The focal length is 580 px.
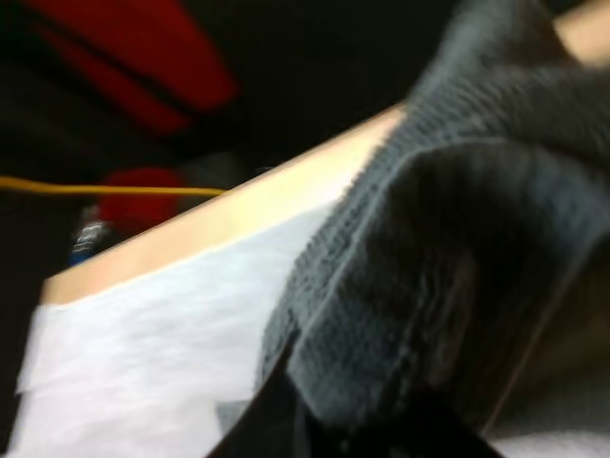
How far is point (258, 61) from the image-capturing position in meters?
1.19

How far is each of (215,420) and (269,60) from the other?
87.4 centimetres

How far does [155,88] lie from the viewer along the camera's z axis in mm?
1319

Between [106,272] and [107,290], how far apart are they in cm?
3.2

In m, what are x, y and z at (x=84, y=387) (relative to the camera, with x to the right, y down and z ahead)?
(-0.246, 0.162, 0.633)

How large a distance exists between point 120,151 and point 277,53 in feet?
1.72

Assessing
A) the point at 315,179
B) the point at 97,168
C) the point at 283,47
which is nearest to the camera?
the point at 315,179

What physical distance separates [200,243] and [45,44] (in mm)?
868

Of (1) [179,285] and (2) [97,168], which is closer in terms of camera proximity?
(1) [179,285]

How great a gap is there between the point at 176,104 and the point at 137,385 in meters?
0.93

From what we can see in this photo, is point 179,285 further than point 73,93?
No

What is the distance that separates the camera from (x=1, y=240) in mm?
953

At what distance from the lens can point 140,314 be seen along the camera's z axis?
0.62 m

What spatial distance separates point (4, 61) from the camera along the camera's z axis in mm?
1232

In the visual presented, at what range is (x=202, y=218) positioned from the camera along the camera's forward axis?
0.61m

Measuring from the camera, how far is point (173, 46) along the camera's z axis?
121.4 cm

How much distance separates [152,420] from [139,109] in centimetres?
107.2

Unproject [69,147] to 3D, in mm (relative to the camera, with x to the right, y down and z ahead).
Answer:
(-551, -206, 1329)

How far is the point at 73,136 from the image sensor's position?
52.79 inches

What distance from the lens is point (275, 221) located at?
521 mm

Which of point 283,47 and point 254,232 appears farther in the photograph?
point 283,47

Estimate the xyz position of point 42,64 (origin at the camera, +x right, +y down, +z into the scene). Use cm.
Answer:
(-58.6, -37.8, 127.4)

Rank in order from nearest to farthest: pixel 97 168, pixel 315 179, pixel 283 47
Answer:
pixel 315 179 → pixel 283 47 → pixel 97 168
